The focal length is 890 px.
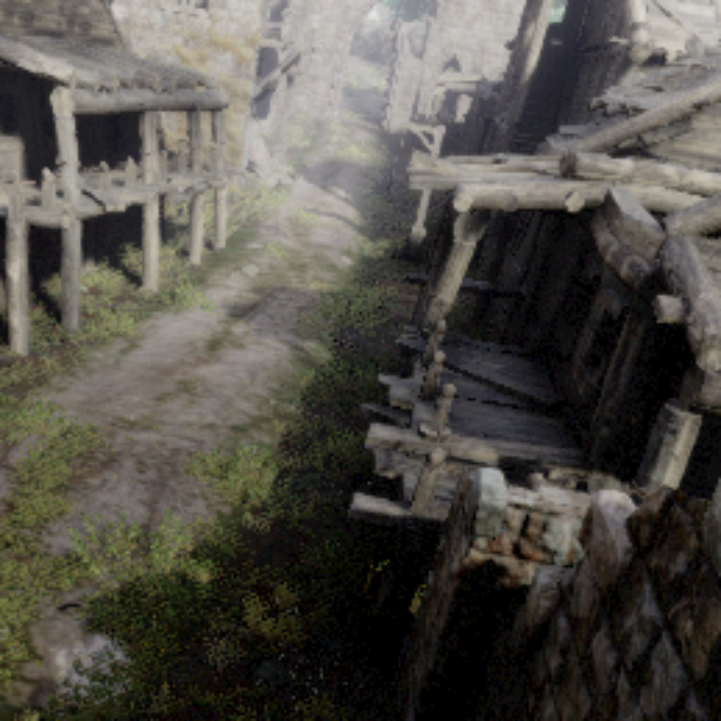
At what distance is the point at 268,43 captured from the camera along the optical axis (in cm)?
4270

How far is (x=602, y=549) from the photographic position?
506 centimetres

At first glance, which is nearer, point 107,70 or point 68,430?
point 68,430

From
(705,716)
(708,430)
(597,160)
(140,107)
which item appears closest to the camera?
(705,716)

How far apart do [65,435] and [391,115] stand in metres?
51.8

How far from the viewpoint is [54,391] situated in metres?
16.1

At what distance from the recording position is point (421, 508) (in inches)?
397

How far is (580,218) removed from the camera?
16.6 m

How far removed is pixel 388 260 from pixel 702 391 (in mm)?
24020

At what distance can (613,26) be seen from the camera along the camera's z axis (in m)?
30.6

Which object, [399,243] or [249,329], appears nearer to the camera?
[249,329]

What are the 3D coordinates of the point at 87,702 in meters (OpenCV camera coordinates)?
(-2.77, 3.47, 8.50)

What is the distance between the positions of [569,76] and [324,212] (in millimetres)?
10839

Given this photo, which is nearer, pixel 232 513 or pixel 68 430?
pixel 232 513

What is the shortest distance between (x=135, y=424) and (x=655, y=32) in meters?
20.1

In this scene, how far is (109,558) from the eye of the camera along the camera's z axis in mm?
11000

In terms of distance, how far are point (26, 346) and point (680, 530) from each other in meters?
16.0

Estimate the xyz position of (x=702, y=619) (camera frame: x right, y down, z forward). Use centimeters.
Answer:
(143, 111, 380)

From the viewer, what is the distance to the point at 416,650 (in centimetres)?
829

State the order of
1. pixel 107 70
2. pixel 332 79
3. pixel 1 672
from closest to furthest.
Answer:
pixel 1 672 → pixel 107 70 → pixel 332 79

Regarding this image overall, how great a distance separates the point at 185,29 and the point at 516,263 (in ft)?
71.1

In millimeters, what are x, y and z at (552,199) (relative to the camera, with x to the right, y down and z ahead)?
(3188, -2661, 15870)

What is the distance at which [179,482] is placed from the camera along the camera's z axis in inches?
528
